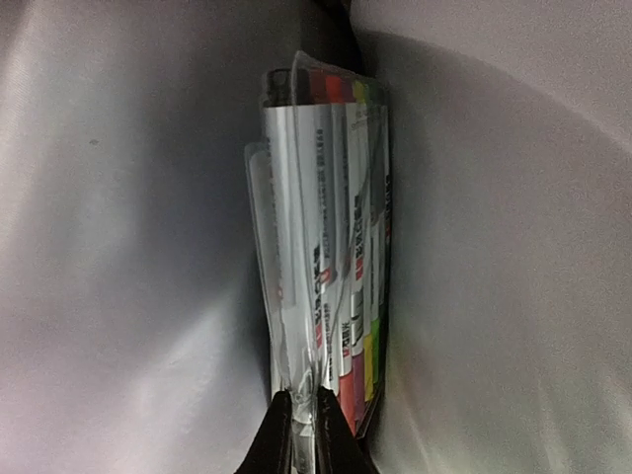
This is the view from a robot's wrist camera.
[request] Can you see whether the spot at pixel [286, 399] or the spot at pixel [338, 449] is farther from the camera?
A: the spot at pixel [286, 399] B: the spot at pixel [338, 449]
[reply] A
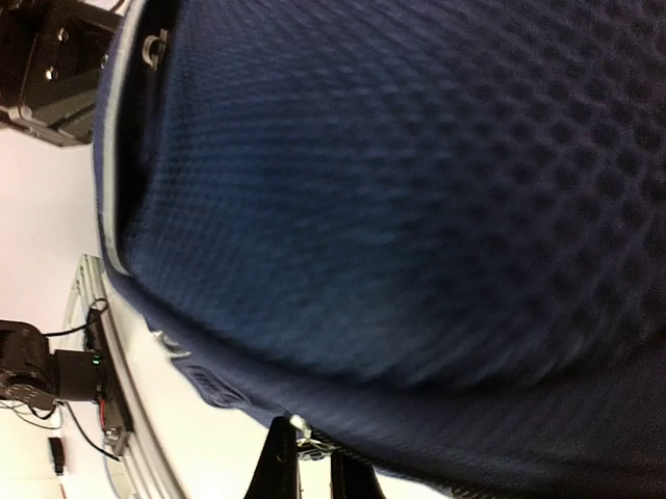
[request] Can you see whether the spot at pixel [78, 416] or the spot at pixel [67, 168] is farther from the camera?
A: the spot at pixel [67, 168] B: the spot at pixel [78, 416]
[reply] B
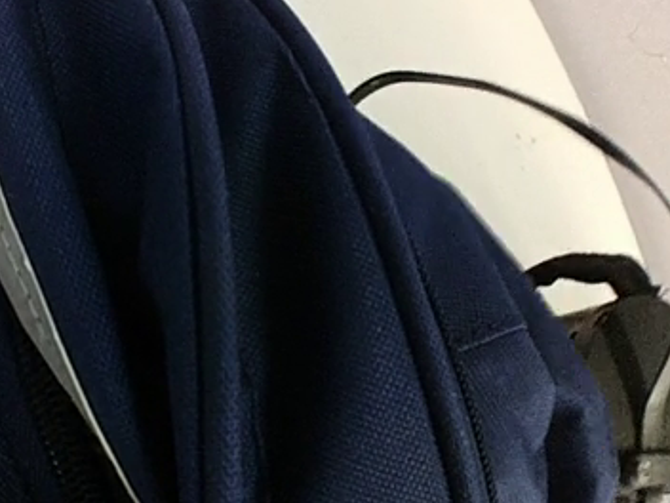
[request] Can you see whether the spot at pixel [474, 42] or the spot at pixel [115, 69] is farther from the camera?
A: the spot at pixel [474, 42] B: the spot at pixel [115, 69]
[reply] A
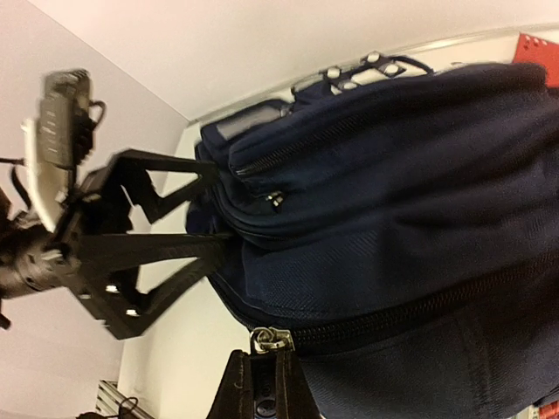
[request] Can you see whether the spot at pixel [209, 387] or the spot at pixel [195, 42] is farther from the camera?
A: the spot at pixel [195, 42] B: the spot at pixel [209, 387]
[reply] A
